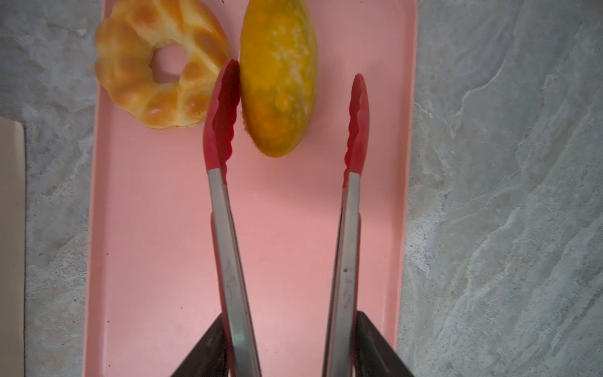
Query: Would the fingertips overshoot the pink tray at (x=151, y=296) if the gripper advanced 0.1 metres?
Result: yep
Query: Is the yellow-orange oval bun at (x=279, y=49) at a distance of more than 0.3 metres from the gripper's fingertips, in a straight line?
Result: nope
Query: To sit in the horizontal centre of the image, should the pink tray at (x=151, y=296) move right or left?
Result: right
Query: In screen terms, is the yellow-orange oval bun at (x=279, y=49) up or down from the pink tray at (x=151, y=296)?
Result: up
